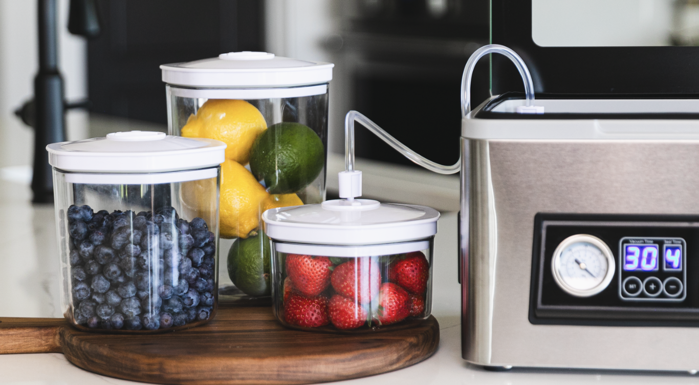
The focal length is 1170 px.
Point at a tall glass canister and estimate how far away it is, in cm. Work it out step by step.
Location: (255, 148)
Endpoints: (248, 51), (261, 303)
Size in the image = √((261 - 248)² + (303 - 51)²) = 252 px
Physical size ≈ 20.1 cm
Depth = focal length · physical size / size in the image = 1170 · 20.1 / 252 = 93.3 cm
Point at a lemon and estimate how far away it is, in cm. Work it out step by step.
Location: (227, 126)
Endpoints: (189, 116), (261, 132)
Size in the image = √((261 - 189)² + (132 - 116)²) = 74 px
Physical size ≈ 5.8 cm
Depth = focal length · physical size / size in the image = 1170 · 5.8 / 74 = 91.7 cm
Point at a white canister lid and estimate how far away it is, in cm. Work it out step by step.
Location: (135, 153)
Endpoints: (49, 154), (223, 151)
Size in the image = √((223 - 49)² + (154 - 151)²) = 174 px
Physical size ≈ 12.7 cm
Depth = focal length · physical size / size in the image = 1170 · 12.7 / 174 = 85.4 cm
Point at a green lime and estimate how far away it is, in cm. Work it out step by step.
Location: (287, 157)
Endpoints: (252, 172), (322, 143)
Size in the image = √((322 - 252)² + (172 - 143)²) = 76 px
Physical size ≈ 6.1 cm
Depth = focal length · physical size / size in the image = 1170 · 6.1 / 76 = 93.9 cm
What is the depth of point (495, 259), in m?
0.805
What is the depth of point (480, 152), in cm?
79.7
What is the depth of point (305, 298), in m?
0.865
